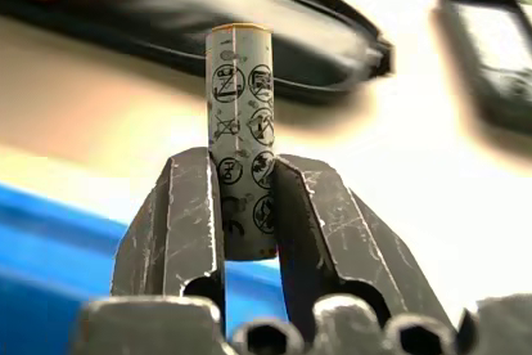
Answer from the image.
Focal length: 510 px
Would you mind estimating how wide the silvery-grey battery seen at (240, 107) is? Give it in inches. 0.5 in
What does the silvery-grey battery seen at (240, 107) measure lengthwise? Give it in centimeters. 4.7 cm
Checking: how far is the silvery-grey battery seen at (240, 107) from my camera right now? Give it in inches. 3.9 in
